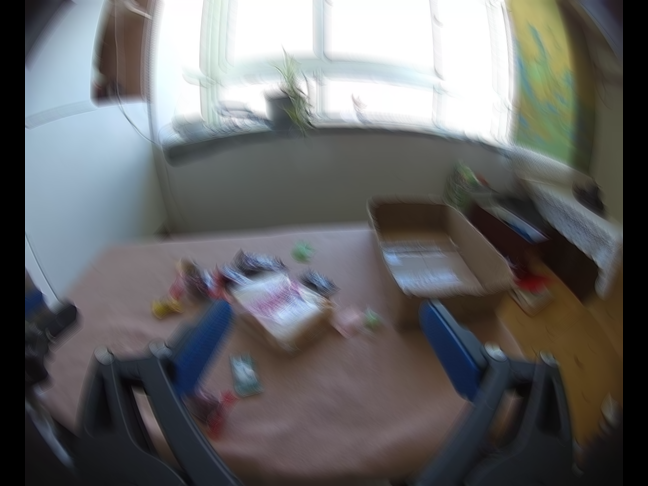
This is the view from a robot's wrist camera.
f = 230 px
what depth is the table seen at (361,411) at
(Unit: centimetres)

16.4 cm

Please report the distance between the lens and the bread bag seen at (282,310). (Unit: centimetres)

23.3 cm

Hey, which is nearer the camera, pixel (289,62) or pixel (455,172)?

pixel (289,62)

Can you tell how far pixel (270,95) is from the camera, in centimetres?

67.9 cm

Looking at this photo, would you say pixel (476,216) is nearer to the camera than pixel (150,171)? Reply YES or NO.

NO

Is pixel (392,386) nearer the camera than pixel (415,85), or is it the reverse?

pixel (392,386)

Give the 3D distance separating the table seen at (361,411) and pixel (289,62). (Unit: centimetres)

89.2 cm

